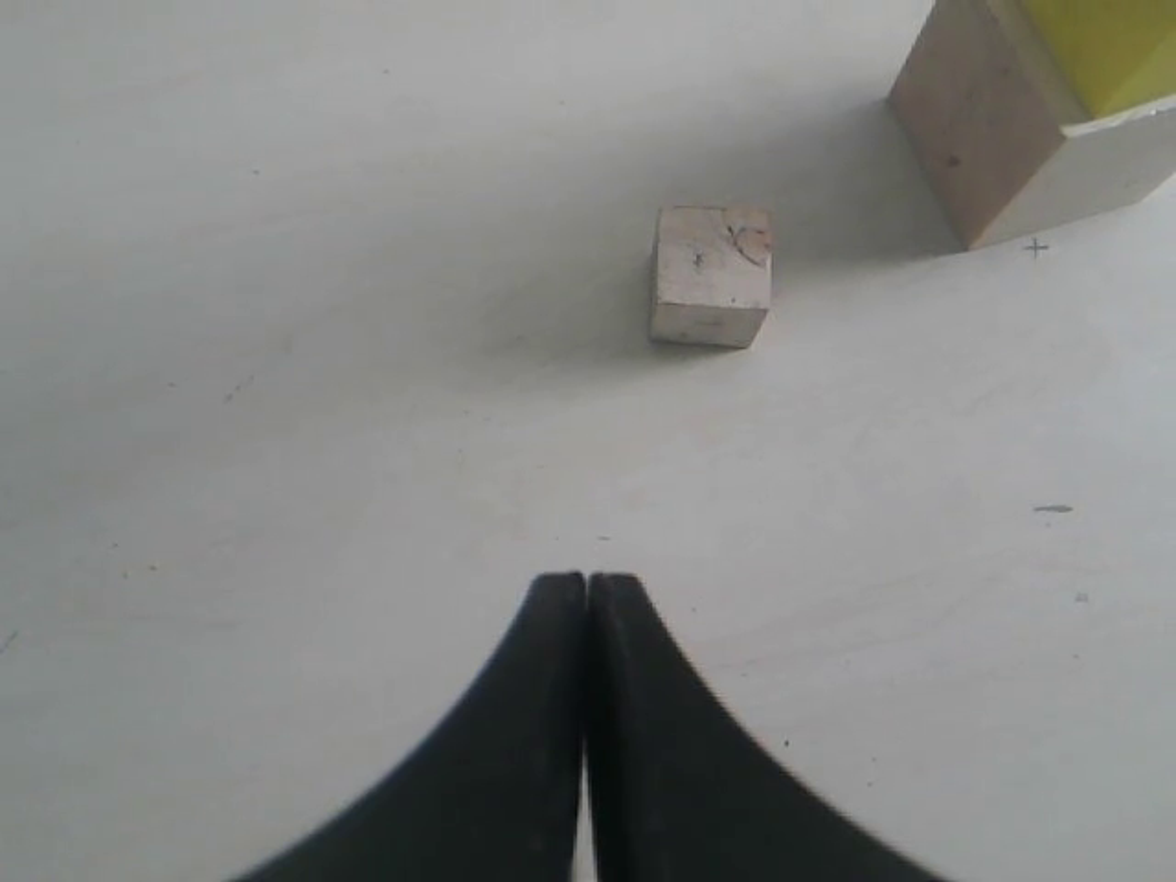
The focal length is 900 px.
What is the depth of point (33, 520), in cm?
33.2
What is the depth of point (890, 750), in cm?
30.7
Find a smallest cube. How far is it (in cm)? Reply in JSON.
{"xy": [712, 252], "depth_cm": 32.2}
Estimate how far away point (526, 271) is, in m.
0.363
